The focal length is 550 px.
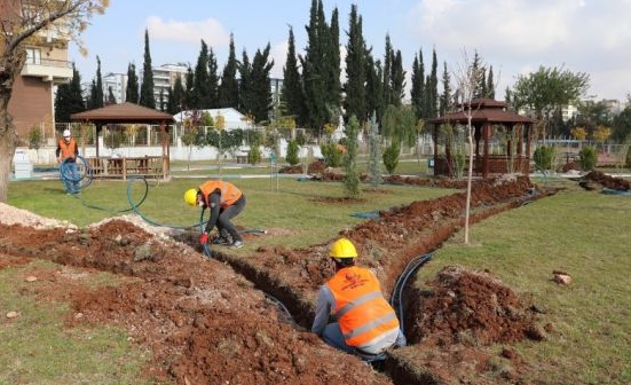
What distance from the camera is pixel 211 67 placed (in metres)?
56.3

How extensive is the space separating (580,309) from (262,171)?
21.9 metres

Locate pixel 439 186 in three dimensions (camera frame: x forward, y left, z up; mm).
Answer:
(19440, -4280, 224)

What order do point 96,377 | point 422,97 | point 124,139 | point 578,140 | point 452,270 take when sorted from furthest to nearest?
point 422,97 → point 578,140 → point 124,139 → point 452,270 → point 96,377

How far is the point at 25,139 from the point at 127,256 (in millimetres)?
28098

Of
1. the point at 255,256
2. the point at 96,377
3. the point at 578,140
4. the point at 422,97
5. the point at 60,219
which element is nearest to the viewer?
the point at 96,377

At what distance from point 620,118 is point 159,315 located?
218ft

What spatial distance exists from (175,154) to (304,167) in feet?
54.1

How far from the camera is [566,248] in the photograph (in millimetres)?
8460

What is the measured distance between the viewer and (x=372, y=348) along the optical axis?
180 inches

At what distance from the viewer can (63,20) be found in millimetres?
13936

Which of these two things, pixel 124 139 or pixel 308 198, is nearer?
pixel 308 198

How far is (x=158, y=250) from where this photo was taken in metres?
7.65

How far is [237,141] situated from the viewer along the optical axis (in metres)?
41.6

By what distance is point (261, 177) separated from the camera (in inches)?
886

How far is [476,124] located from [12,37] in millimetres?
16532

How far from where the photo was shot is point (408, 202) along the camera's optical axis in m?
14.7

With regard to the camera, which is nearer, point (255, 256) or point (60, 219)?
point (255, 256)

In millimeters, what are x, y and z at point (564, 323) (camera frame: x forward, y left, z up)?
(5150, -2248, -1186)

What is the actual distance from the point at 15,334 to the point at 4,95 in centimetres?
871

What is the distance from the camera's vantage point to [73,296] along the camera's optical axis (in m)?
5.65

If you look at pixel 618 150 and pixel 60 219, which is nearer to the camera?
pixel 60 219

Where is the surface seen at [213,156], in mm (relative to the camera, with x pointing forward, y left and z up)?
(40399, 7492, 2651)
